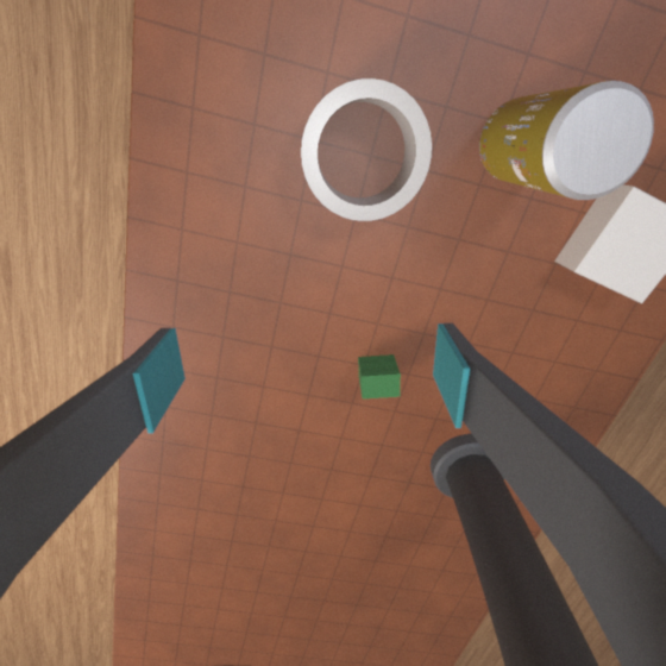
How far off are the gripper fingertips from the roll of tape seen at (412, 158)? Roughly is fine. 23 cm, roughly.
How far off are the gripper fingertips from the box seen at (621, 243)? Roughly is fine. 34 cm, roughly.
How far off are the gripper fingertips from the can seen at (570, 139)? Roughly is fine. 21 cm, roughly.
